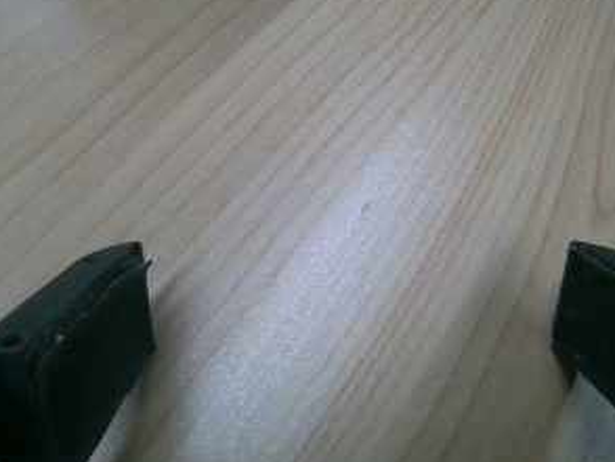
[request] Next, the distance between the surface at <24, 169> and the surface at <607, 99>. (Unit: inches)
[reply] Roughly 6.6 inches
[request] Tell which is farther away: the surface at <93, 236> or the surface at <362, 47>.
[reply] The surface at <362, 47>
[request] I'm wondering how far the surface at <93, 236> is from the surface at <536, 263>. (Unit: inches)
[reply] Roughly 4.4 inches
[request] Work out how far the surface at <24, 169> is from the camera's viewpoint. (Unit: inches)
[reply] Roughly 4.9 inches
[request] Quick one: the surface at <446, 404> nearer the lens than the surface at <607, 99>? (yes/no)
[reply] Yes
